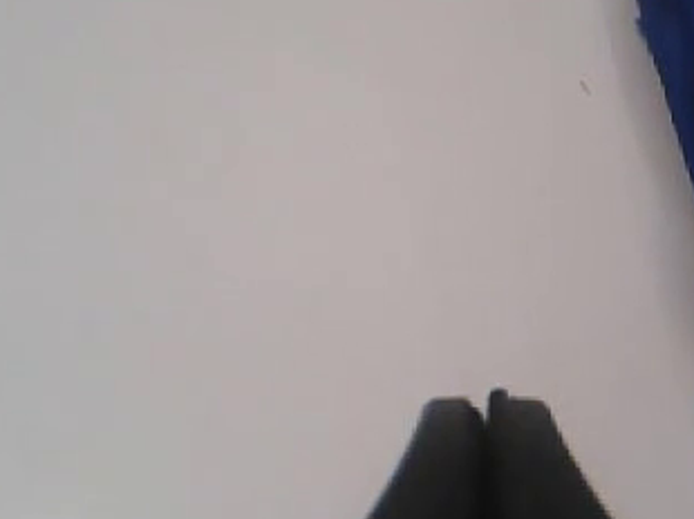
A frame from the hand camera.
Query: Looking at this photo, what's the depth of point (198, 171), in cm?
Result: approximately 38.5 cm
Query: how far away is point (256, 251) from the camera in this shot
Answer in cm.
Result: approximately 36.9 cm
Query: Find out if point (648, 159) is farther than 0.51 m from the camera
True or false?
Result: false
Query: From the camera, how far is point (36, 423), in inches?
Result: approximately 13.7 in
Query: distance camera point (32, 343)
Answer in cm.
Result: approximately 36.0 cm
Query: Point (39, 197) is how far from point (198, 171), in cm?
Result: approximately 5.3 cm
